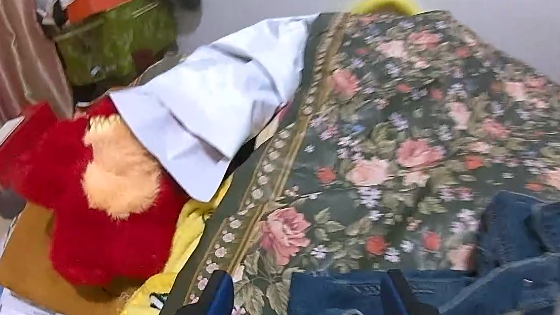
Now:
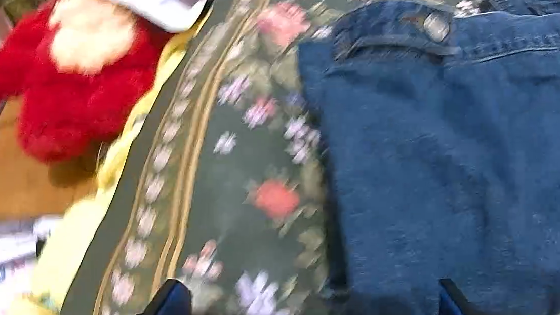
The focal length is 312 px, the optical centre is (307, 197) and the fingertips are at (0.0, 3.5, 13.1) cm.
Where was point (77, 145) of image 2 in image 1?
[100, 281]
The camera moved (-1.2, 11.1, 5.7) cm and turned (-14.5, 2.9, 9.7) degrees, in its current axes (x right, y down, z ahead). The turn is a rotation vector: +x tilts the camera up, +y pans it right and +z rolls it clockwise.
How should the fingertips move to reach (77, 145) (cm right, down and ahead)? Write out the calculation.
Match in image 1: (100, 281)
Lens distortion: too large to triangulate
Depth ≈ 24.0 cm
Right of the camera ≈ -22.4 cm
Down from the camera ≈ -5.0 cm
From the fingertips = (right, down, depth) - fingertips = (-22.4, -5.0, 24.0) - (0.0, 3.5, 13.1) = (-22.4, -8.5, 10.9) cm
Between the fingers? no
